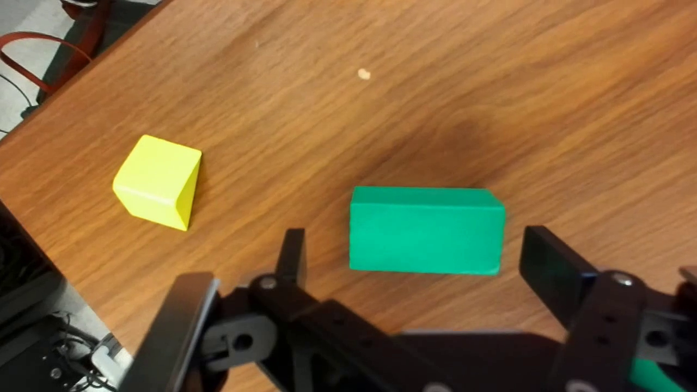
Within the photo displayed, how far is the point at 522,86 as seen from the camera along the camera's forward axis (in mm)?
172

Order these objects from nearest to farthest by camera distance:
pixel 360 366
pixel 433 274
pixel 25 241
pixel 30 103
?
pixel 360 366, pixel 433 274, pixel 30 103, pixel 25 241

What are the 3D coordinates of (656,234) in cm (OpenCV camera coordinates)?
(14.2, 1.7, 18.5)

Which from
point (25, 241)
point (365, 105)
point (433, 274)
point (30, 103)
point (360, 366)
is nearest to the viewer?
point (360, 366)

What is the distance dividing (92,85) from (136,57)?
0.086ft

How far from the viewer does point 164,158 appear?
184 mm

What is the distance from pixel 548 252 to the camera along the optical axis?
5.55 inches

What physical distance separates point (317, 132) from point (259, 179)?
3.7cm

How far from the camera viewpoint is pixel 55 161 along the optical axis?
199 mm

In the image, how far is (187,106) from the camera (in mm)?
185

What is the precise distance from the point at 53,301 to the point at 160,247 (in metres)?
1.235

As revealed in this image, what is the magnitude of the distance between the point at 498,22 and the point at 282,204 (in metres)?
0.125

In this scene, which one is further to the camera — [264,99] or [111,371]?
[111,371]

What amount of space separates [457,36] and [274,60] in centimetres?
8.0

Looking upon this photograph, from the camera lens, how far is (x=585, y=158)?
179 mm

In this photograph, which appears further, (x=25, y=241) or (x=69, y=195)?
(x=25, y=241)

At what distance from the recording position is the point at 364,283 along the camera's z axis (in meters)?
0.205

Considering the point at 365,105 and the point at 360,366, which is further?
the point at 365,105

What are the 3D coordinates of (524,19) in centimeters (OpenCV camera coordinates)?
(7.2, -7.3, 16.5)

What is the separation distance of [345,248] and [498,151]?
3.38 inches

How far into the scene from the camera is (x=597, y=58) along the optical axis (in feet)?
0.549

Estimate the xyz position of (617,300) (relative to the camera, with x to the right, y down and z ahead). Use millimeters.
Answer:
(68, 26, 102)

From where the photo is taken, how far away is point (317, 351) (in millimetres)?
87
